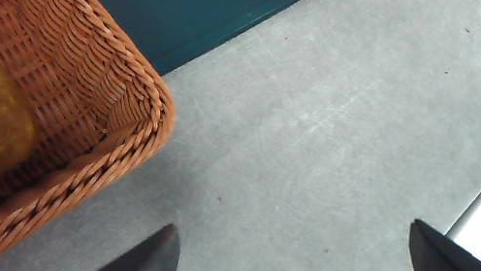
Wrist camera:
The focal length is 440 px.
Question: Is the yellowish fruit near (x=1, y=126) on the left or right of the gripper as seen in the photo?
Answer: Easy: left.

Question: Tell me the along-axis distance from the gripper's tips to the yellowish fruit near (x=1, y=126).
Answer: About 122 millimeters, forward only.

